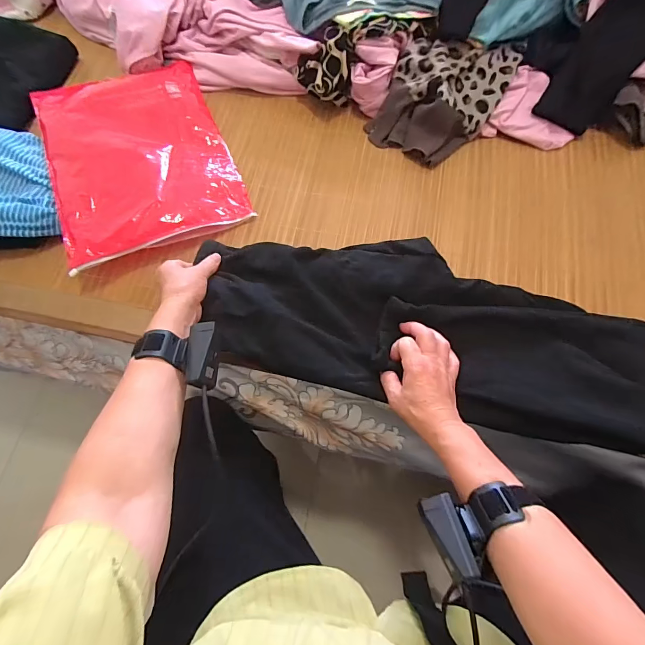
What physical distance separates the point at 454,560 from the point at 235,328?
33.7cm

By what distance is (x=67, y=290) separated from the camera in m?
0.54

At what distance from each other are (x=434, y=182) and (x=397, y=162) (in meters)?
0.07

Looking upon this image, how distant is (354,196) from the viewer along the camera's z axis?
587 mm

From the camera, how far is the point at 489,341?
507mm

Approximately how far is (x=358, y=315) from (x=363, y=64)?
1.444ft

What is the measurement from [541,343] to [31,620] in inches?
21.39

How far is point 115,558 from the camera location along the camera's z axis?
0.24 m

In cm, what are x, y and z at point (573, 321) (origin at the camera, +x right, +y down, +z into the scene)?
(31.8, -0.5, 48.7)

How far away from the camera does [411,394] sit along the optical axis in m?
0.45

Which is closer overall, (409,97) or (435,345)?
(435,345)

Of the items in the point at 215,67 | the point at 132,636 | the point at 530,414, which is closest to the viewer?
the point at 132,636

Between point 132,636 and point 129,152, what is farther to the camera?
point 129,152

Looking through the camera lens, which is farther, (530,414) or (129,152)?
(129,152)

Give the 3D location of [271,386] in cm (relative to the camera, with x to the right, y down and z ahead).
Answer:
(-7.7, 9.0, 53.5)

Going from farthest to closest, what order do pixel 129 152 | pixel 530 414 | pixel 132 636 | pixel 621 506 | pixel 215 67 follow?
pixel 215 67
pixel 129 152
pixel 621 506
pixel 530 414
pixel 132 636

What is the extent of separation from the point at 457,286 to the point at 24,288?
668 millimetres

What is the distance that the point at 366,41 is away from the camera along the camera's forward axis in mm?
578

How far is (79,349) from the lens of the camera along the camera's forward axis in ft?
1.92

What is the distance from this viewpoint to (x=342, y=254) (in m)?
0.53

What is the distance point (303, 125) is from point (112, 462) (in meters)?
0.60

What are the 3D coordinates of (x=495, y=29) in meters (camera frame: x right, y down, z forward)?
(0.282, -0.485, 0.583)

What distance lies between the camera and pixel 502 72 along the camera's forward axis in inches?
24.02
